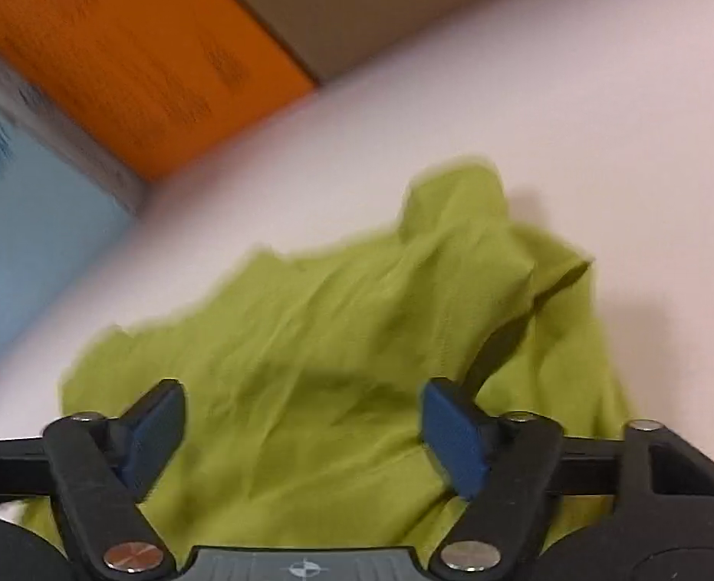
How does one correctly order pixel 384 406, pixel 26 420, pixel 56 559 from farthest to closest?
pixel 26 420 > pixel 384 406 > pixel 56 559

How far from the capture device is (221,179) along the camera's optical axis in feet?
1.362

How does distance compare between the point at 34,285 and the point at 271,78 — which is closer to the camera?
the point at 271,78

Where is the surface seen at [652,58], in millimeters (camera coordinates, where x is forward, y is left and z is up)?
(228, -141, 105)

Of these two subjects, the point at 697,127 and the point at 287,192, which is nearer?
the point at 697,127

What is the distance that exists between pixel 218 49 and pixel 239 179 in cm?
9.4

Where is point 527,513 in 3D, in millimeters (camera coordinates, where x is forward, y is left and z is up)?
(69, -23, -29)

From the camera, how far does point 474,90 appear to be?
0.953 feet

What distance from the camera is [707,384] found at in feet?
0.511

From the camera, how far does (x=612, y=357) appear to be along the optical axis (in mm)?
179

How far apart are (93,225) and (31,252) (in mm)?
69

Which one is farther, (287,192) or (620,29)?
(287,192)

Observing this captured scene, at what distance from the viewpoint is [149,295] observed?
394 millimetres

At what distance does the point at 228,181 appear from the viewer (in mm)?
406

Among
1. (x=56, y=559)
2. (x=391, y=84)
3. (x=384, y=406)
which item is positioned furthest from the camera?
(x=391, y=84)

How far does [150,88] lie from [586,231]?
0.335 m

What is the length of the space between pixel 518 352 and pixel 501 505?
8.1 cm

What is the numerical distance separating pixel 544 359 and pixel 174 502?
0.133 m

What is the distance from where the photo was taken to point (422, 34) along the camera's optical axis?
34.8 centimetres

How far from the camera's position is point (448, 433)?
0.377ft

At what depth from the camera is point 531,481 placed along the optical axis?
0.077 m

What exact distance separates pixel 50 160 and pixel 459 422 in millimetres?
416

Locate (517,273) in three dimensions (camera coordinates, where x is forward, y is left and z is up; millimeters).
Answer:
(144, -41, 4)
